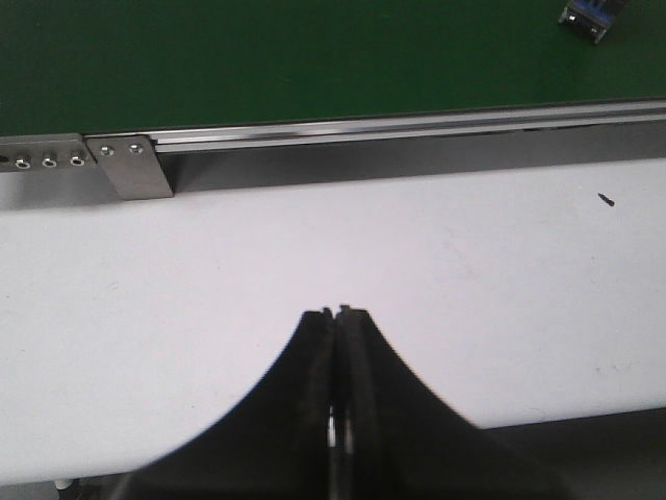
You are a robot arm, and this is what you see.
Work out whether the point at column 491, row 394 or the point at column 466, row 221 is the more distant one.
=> It's the point at column 466, row 221.
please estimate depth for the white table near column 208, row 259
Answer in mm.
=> 327 millimetres, roughly.
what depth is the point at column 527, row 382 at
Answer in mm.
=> That's 304 millimetres.
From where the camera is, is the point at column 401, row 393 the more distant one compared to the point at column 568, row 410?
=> No
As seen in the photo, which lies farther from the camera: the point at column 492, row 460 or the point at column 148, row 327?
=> The point at column 148, row 327 is further.
